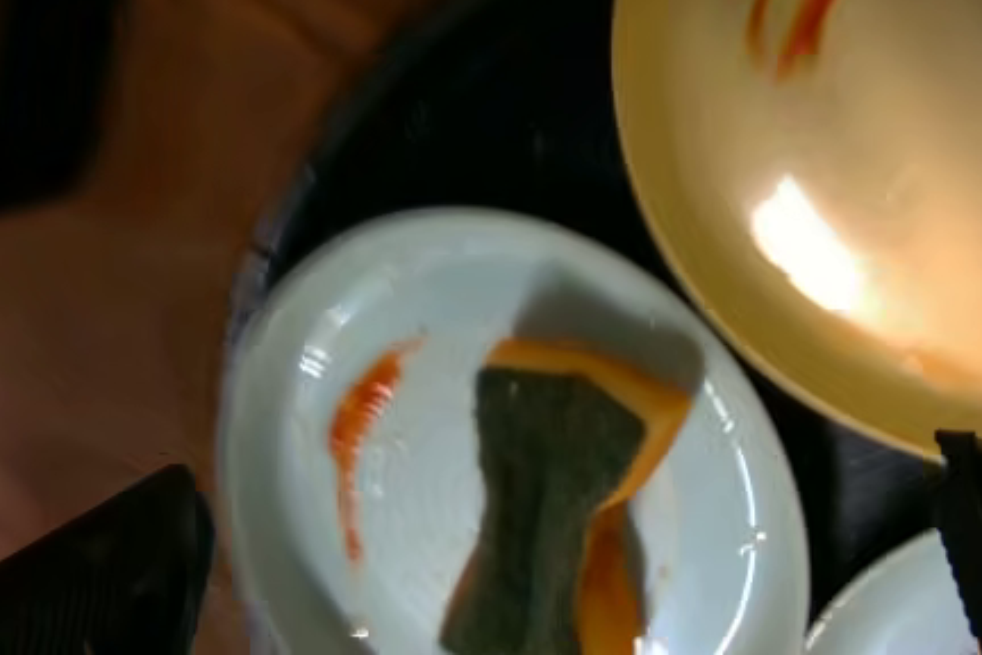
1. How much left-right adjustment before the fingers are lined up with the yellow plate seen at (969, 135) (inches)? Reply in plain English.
Measured left/right from the fingertips, the yellow plate seen at (969, 135) sits 3.6 in right.
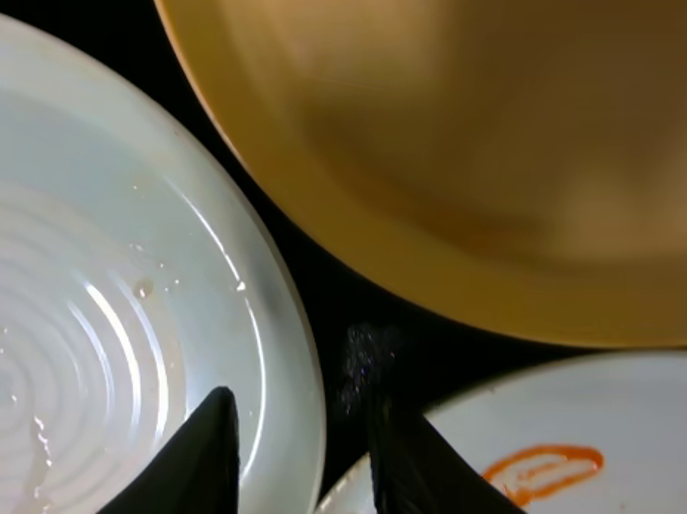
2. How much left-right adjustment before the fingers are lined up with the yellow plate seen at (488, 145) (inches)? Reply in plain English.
Measured left/right from the fingertips, the yellow plate seen at (488, 145) sits 1.7 in right.
